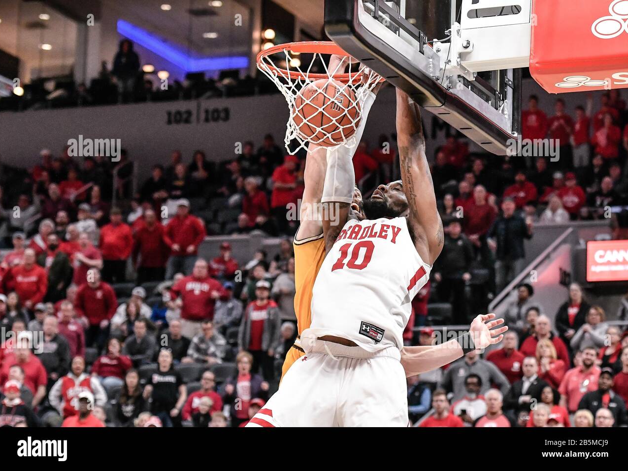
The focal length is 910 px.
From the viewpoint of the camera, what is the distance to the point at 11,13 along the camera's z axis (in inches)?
659

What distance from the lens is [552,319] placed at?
1001cm

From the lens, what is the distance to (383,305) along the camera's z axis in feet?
14.0

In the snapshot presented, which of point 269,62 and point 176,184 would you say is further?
point 176,184

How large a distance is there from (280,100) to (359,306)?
34.7ft

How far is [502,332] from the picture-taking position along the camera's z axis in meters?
4.64

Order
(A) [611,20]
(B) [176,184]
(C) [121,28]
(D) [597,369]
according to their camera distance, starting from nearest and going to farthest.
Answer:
(A) [611,20] → (D) [597,369] → (B) [176,184] → (C) [121,28]

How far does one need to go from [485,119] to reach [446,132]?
30.1 ft

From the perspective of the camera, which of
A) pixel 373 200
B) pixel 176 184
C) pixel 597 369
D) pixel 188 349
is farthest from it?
pixel 176 184

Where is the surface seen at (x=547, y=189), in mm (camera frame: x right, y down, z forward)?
(2918, -574, 11332)

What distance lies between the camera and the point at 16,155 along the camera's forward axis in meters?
15.8

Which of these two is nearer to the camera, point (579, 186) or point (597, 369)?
point (597, 369)

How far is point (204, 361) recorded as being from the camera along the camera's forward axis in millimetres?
10186

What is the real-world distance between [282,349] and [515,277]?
291 centimetres

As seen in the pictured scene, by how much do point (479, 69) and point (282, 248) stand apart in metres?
7.23

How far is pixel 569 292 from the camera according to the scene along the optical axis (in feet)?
33.0

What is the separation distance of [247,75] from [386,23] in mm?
11763

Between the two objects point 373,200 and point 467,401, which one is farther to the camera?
point 467,401

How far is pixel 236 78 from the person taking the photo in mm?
15490

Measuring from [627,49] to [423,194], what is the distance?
3.79 ft

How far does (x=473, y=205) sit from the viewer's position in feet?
35.8

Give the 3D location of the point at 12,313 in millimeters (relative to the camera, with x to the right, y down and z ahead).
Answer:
(-3765, 974, 11323)

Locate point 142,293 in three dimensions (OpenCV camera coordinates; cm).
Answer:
(-211, 71, 1112)
